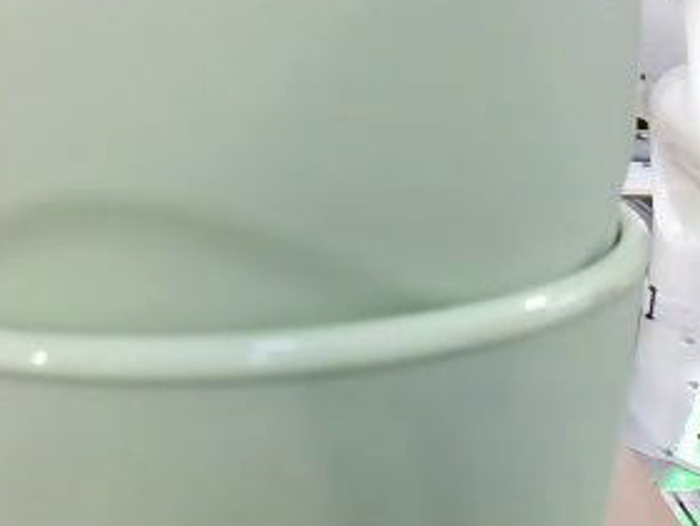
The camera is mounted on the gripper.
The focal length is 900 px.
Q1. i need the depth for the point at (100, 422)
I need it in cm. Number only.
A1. 5.9

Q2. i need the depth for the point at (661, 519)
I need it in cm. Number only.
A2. 56.8

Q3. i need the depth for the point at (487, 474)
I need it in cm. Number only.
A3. 6.7

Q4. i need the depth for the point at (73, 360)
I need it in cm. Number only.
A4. 5.9

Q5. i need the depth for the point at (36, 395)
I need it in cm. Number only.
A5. 5.9

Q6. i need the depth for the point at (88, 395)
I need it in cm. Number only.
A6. 5.9

